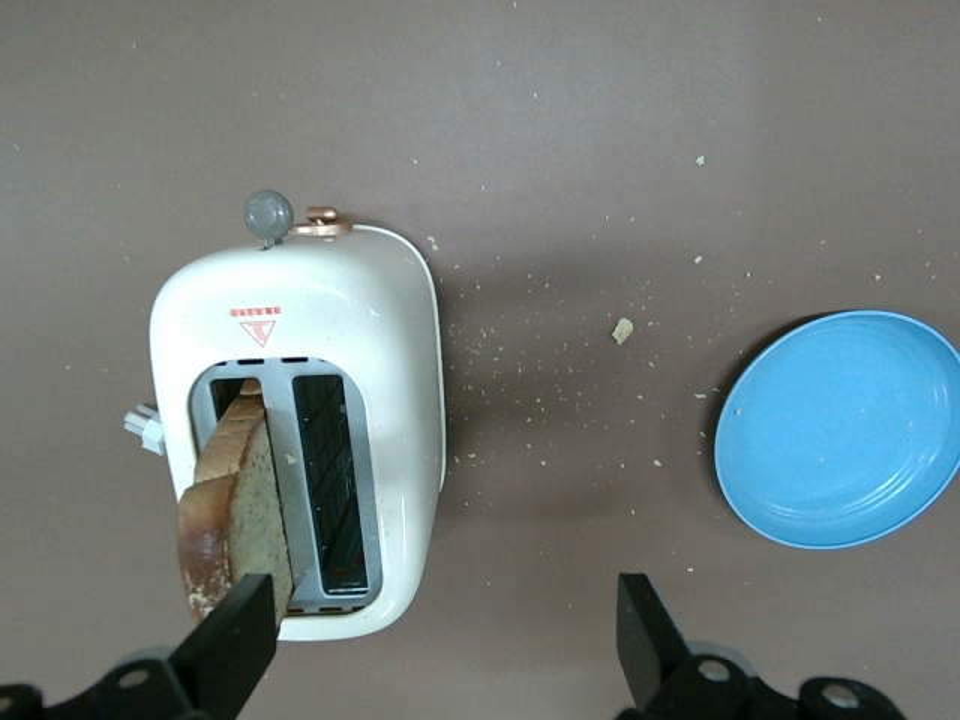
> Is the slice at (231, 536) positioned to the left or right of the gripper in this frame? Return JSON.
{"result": "left"}
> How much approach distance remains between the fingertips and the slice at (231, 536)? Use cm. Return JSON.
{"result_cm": 7.3}
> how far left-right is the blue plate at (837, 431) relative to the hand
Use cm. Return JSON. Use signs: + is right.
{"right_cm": 29.2}
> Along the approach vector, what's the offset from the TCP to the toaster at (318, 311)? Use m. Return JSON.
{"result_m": 0.116}
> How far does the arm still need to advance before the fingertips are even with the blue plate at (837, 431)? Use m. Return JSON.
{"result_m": 0.297}
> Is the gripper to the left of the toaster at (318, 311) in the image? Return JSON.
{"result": false}
